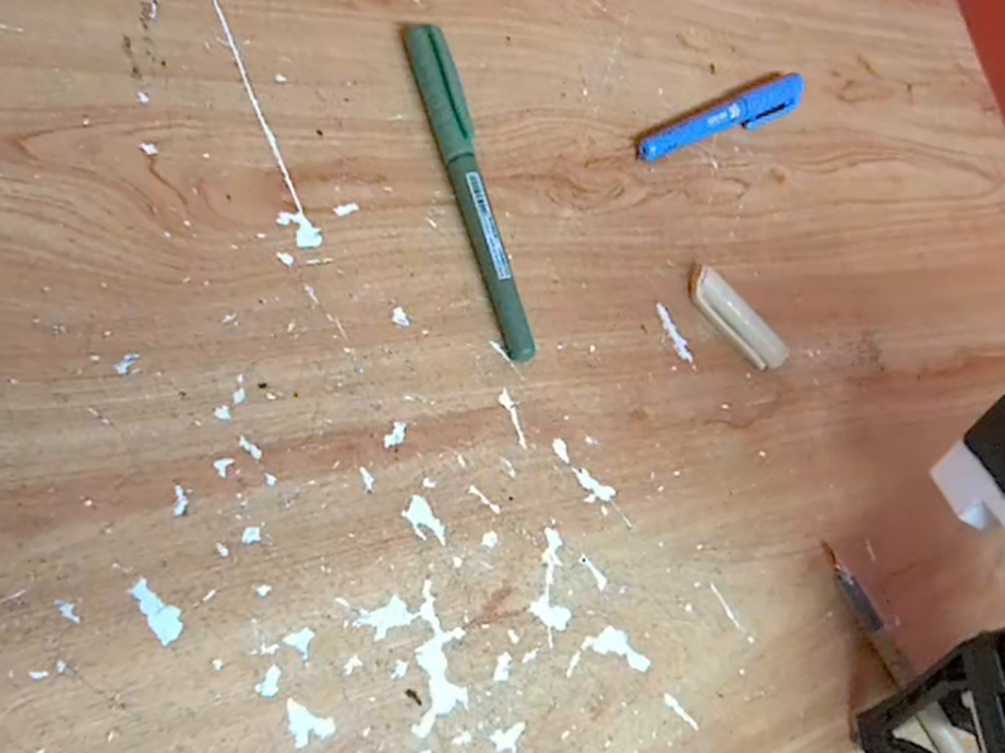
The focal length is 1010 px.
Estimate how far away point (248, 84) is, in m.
0.37
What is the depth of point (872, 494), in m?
0.50
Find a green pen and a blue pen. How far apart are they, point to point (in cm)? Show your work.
Green pen: at (431, 63), depth ≈ 41.3 cm
Blue pen: at (782, 95), depth ≈ 54.2 cm
Gap across the image ≈ 17.9 cm
Depth gap = 54.2 − 41.3 = 12.9 cm
Distance = √(gap across the image² + depth gap²) = √(17.9² + 12.9²) = 22.1 cm
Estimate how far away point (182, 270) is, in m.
0.34
